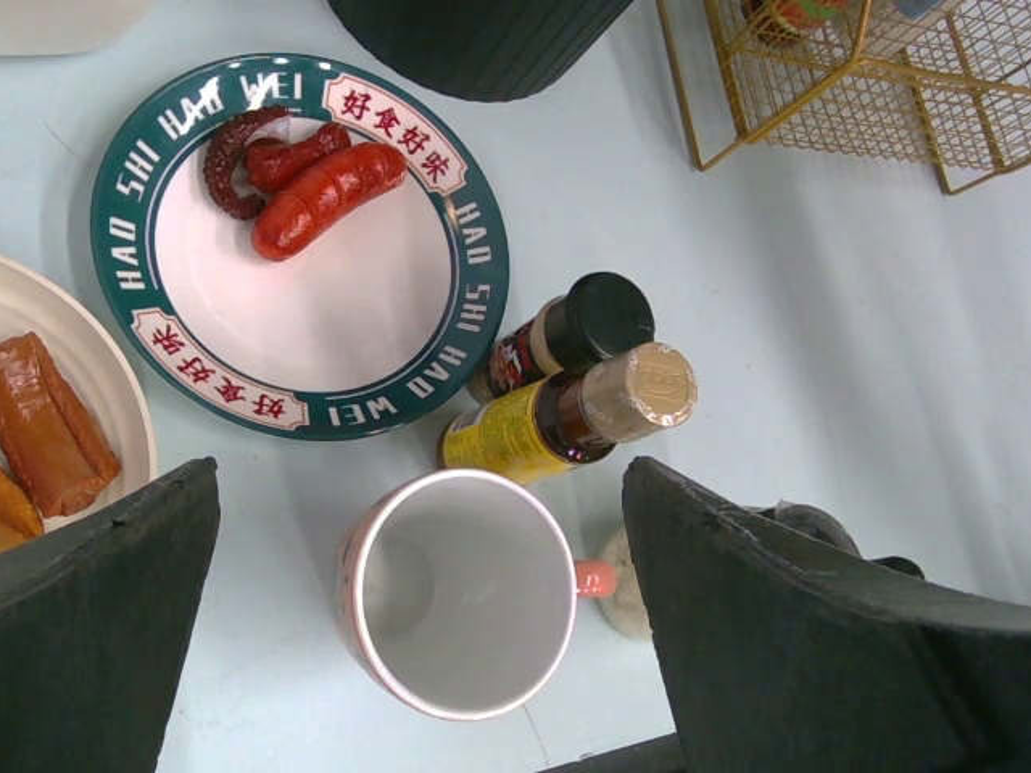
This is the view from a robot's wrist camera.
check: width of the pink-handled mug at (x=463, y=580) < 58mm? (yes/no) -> No
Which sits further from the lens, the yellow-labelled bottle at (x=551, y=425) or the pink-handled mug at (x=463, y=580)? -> The pink-handled mug
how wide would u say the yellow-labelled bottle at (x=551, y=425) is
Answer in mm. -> 34mm
